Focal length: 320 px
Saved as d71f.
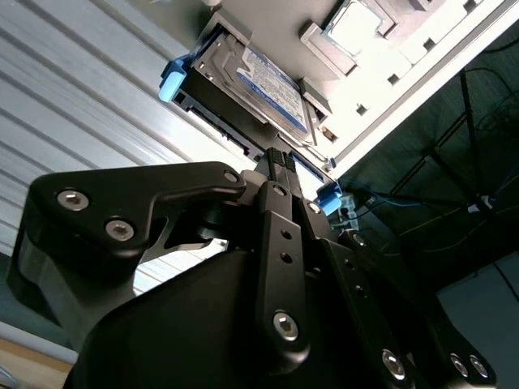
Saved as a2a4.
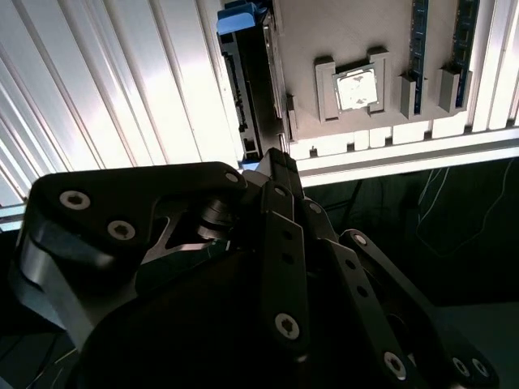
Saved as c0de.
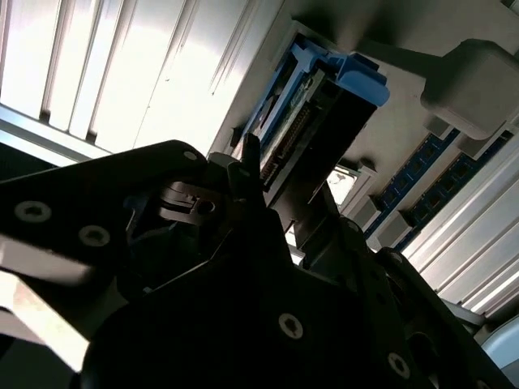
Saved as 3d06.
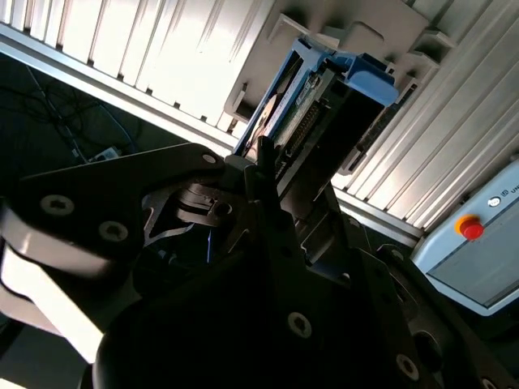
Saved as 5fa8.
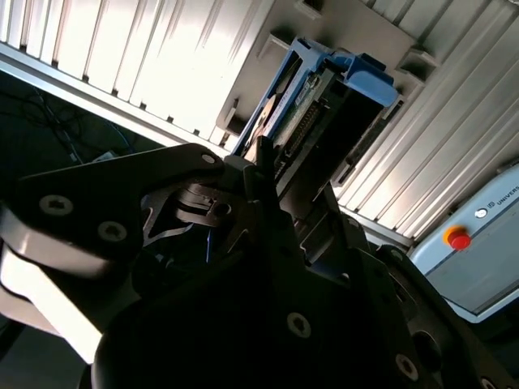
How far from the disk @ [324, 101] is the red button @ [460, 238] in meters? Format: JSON {"answer_m": 0.464}
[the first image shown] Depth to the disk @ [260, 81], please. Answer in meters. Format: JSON {"answer_m": 0.213}
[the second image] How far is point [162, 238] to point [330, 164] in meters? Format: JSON {"answer_m": 0.287}
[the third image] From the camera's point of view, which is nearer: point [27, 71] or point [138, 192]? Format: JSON {"answer": "point [138, 192]"}
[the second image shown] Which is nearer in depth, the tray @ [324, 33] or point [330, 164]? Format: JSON {"answer": "tray @ [324, 33]"}
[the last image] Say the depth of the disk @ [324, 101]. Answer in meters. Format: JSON {"answer_m": 0.126}
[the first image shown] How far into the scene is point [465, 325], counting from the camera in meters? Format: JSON {"answer_m": 1.452}
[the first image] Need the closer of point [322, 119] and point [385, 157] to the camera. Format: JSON {"answer": "point [322, 119]"}
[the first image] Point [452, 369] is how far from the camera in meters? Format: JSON {"answer_m": 0.078}
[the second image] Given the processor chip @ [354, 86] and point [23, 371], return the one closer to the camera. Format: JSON {"answer": "processor chip @ [354, 86]"}
